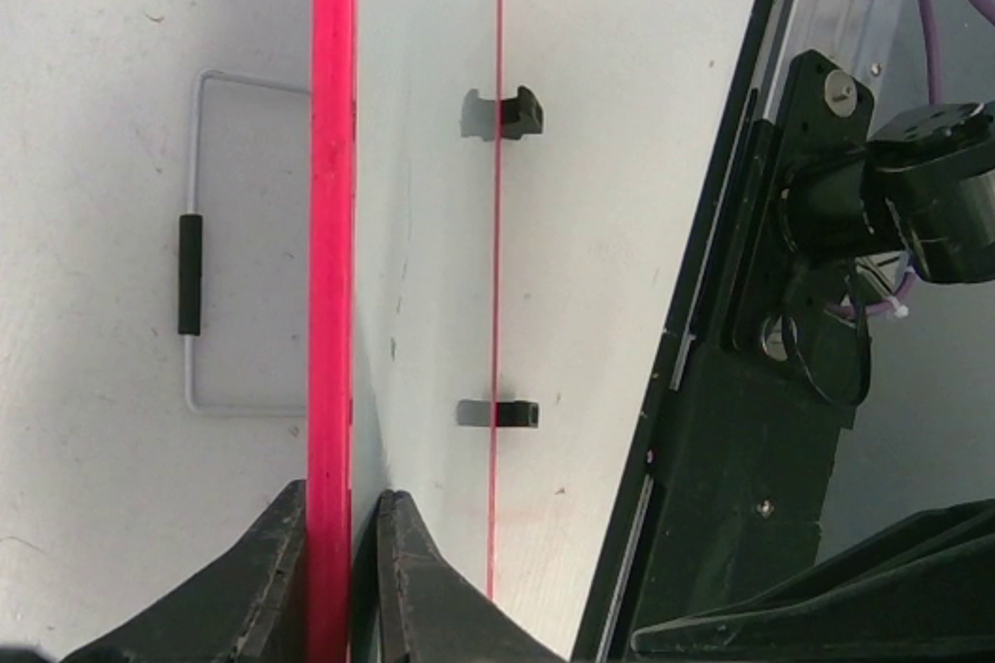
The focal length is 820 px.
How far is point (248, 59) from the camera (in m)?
0.370
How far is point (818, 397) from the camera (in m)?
0.520
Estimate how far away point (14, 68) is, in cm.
33.2
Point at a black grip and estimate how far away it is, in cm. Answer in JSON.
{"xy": [189, 306], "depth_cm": 36.1}
